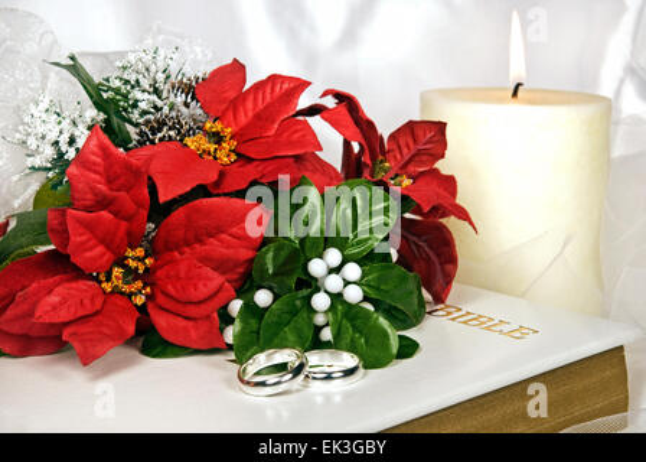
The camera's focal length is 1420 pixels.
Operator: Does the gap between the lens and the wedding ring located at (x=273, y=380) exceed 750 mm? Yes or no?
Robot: no
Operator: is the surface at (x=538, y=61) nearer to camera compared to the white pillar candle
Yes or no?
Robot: no
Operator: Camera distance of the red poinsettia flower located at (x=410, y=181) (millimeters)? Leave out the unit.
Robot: 492
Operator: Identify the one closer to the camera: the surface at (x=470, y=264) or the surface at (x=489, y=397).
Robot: surface at (x=489, y=397)
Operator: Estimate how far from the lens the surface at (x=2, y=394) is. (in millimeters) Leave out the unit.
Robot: 426
